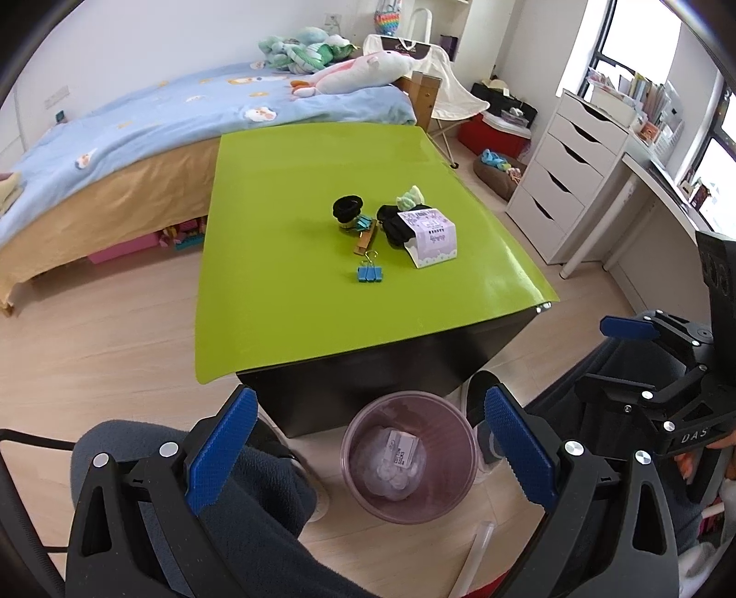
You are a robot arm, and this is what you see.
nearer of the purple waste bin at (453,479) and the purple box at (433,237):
purple box
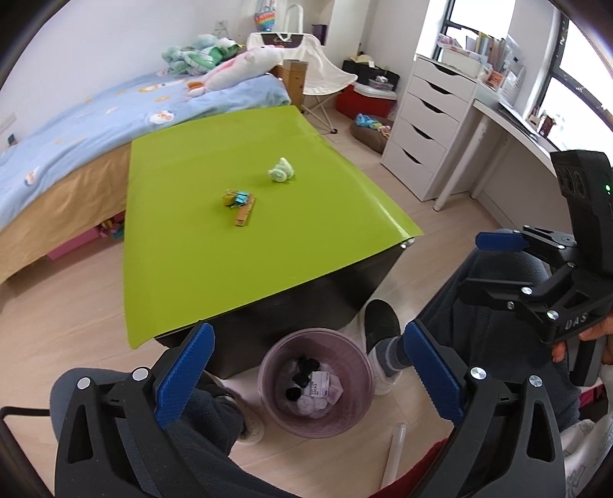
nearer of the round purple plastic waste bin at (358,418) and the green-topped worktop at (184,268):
green-topped worktop
